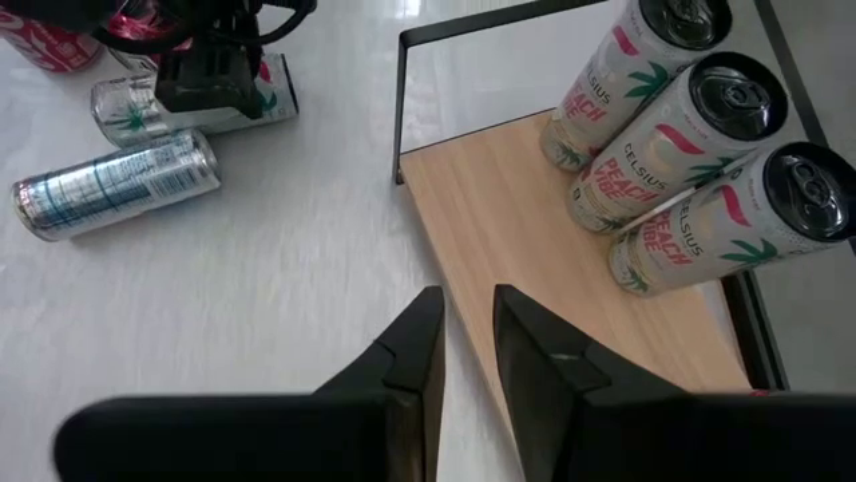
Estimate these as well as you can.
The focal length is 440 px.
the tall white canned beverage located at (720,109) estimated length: 6.2 inches
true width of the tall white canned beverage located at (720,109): 2.1 inches
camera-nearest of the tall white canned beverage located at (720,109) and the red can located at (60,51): the tall white canned beverage
